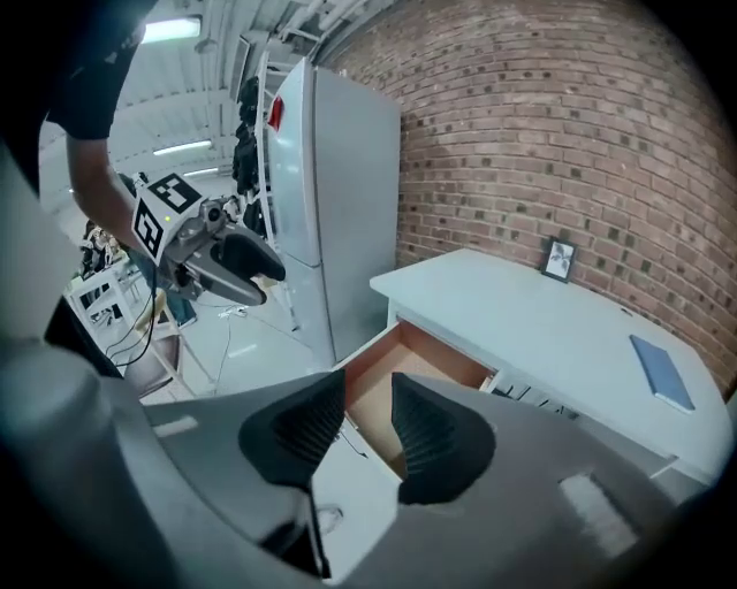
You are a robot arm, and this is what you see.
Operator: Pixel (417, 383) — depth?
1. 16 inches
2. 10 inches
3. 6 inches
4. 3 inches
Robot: 4
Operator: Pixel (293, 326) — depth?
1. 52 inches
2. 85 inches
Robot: 1
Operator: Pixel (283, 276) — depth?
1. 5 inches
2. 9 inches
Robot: 2
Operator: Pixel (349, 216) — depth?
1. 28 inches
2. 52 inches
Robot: 1
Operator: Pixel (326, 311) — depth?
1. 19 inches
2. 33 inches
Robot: 2
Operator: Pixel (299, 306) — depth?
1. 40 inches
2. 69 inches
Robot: 1
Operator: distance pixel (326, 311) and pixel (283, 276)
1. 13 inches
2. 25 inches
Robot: 2
